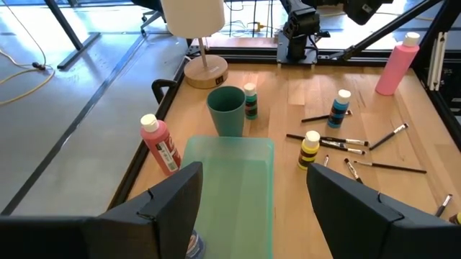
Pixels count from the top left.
For alignment with the green tray at (234, 218), what lateral step should the arm take?

0.8 centimeters left.

Are my finger tips less than 24 centimeters off from the tall red bottle at (155, 136)?
[1] No [2] Yes

[1]

Project the fingertip-to-green tray at (234, 218) vector onto the approach axis: how long is it?
[1] 100.4 centimeters [2] 191.7 centimeters [3] 27.5 centimeters [4] 52.5 centimeters

[3]

in the cam frame, jaws up or down toward the green tray at (234, 218)
[1] down [2] up

[1]

